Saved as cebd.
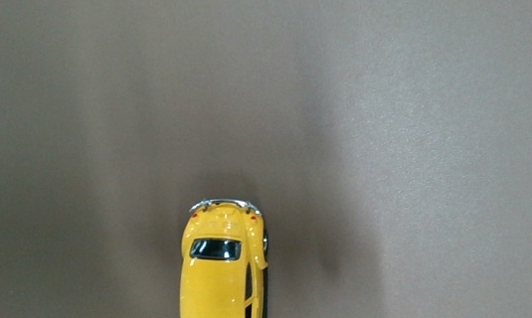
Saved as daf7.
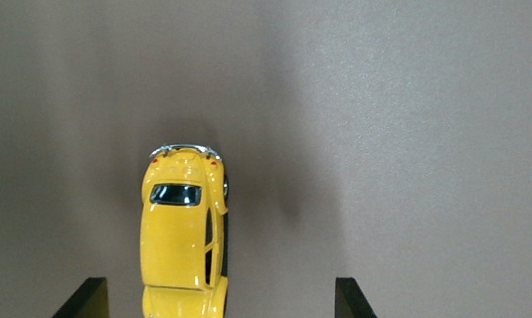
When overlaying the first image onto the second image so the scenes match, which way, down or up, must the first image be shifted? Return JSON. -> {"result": "up"}
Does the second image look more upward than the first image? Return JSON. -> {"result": "no"}
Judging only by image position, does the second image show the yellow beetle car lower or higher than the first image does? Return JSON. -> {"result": "higher"}
